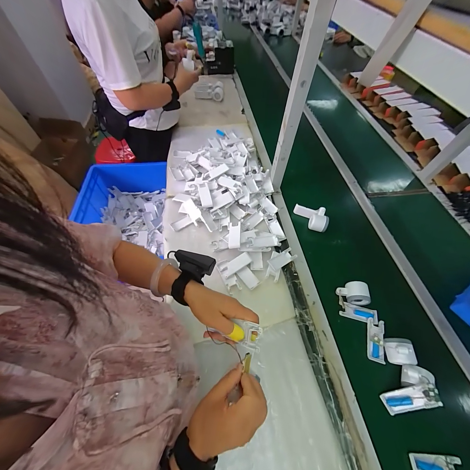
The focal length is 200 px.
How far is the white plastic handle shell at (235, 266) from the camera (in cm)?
63.3
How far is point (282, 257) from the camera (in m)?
0.630
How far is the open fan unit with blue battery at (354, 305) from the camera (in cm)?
58.2
